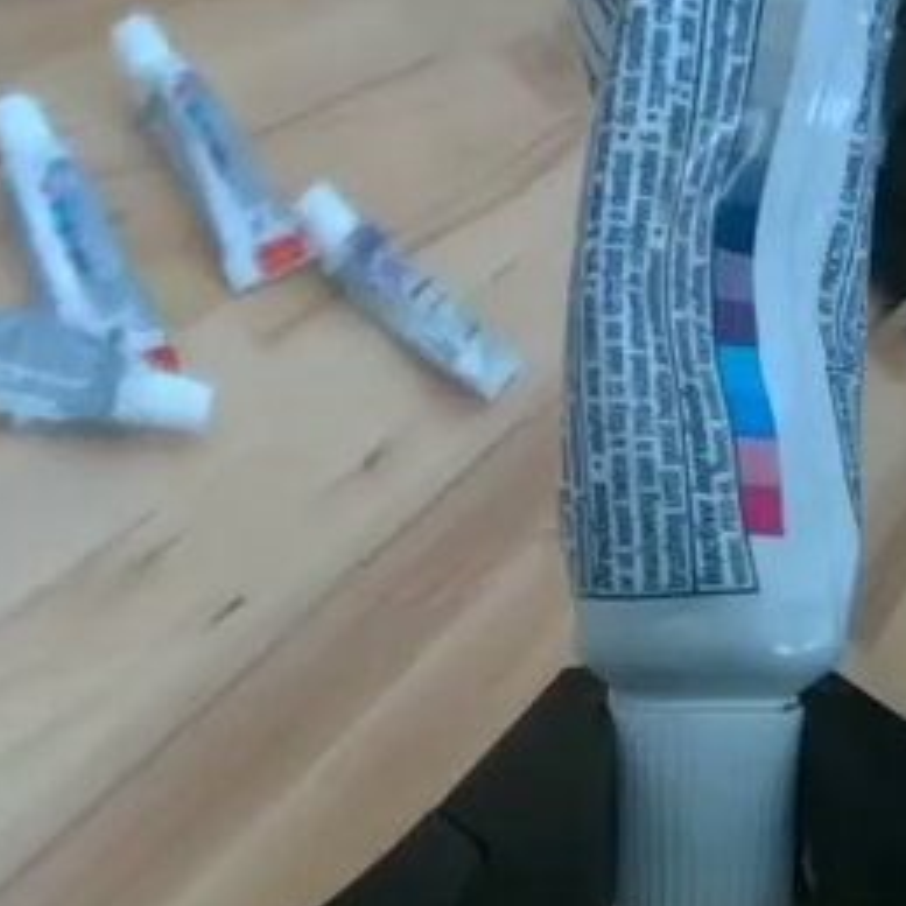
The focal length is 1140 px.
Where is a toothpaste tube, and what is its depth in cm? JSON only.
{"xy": [180, 113], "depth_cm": 38.7}
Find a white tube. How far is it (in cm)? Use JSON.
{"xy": [85, 278], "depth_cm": 35.2}
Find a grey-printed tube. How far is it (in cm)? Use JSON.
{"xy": [47, 376], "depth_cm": 32.6}
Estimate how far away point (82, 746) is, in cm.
30.0
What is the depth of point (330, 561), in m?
0.36
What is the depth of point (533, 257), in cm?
47.8
